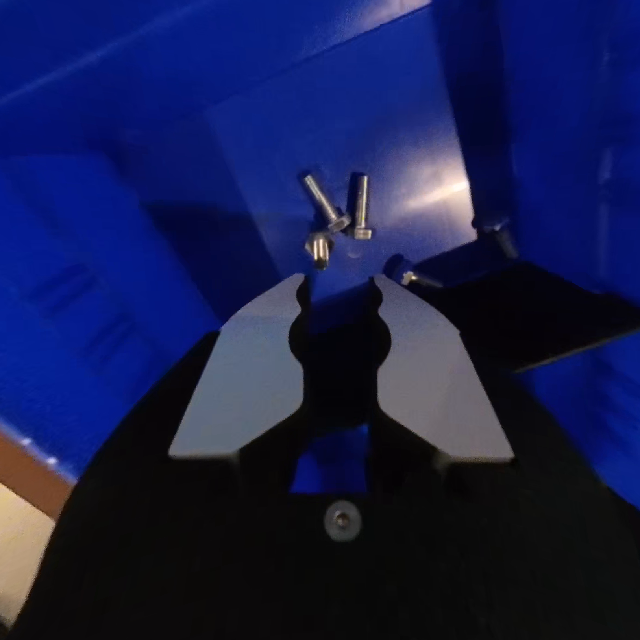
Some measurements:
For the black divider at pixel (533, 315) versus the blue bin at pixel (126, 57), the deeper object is the black divider.
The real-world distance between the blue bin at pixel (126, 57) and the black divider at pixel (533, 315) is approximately 17 cm.
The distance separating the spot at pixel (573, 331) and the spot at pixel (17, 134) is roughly 20 cm.
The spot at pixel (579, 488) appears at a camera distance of 6 cm.
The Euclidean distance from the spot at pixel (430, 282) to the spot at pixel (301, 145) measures 10 cm.
